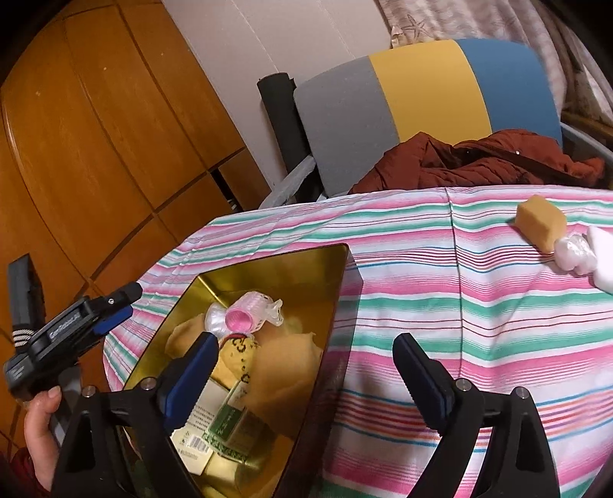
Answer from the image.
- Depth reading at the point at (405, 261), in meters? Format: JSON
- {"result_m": 0.256}
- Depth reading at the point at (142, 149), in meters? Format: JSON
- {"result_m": 0.724}
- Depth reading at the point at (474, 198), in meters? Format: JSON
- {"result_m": 0.282}
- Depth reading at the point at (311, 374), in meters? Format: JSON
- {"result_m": 0.157}
